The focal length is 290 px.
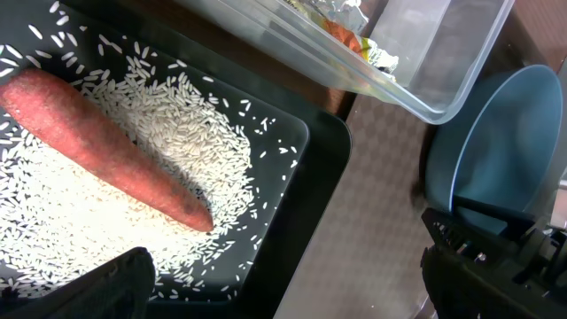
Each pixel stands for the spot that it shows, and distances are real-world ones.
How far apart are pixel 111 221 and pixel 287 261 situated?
5.02 inches

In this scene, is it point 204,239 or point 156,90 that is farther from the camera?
point 204,239

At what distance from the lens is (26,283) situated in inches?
6.56

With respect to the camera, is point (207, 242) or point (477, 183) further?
point (477, 183)

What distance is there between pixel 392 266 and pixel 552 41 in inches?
14.09

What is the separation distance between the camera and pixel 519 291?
0.207 ft

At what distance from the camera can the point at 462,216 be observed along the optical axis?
0.305m

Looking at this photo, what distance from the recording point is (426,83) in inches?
6.74

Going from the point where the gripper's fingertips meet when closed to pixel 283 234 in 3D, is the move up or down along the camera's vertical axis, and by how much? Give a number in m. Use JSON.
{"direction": "down", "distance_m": 0.026}

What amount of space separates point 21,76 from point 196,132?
0.086 m

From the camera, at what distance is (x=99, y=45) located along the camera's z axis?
150 millimetres

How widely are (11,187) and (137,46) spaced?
0.100 metres

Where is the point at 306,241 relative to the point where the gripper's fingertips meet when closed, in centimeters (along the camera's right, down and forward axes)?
(1.7, 2.8, 12.4)

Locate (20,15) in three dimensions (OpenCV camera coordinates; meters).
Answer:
(-0.124, -0.067, 0.133)

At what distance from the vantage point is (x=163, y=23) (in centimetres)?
16.2

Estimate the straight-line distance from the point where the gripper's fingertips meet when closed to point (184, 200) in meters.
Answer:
0.103

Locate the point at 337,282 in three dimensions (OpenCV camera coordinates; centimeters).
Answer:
(5.4, 12.8, 30.1)

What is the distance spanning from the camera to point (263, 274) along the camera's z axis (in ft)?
0.782

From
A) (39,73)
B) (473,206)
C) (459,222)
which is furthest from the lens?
(473,206)

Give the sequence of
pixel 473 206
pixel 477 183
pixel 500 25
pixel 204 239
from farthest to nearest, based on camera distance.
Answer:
pixel 477 183, pixel 473 206, pixel 204 239, pixel 500 25

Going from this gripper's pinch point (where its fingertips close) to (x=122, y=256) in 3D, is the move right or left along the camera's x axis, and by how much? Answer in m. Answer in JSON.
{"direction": "left", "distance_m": 0.046}

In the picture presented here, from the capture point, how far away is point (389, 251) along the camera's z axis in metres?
0.329

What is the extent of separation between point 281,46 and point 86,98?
11.4cm

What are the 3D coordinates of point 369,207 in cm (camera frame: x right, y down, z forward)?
(8.5, 4.8, 29.0)

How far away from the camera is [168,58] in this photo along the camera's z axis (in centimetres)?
16.7

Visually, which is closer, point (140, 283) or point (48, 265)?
point (140, 283)

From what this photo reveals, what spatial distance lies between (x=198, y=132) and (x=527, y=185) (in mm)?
369
